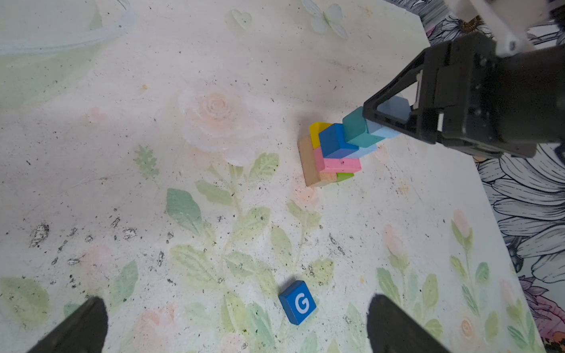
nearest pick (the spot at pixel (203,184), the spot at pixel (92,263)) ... The spot at pixel (92,263)
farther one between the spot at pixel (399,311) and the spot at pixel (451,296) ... The spot at pixel (451,296)
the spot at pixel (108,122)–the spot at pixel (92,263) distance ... 12.7cm
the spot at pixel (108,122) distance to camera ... 24.9cm
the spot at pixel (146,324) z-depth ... 22.7cm
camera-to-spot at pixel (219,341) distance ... 25.8cm
